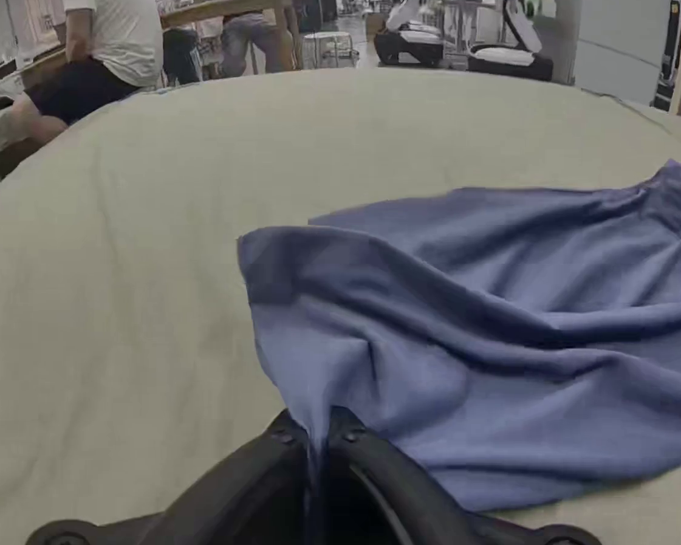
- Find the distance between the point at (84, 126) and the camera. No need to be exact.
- About 71 cm
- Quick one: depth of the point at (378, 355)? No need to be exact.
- About 16 cm
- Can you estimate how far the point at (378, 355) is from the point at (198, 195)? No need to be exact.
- About 29 cm
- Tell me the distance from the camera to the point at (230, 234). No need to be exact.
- About 30 cm
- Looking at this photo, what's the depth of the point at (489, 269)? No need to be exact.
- About 20 cm
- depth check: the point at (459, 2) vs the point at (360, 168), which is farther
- The point at (459, 2)
